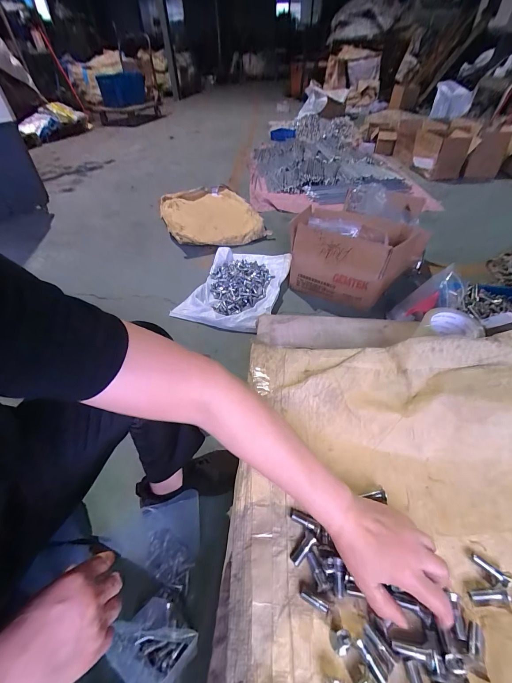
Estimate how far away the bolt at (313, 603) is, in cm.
30.1
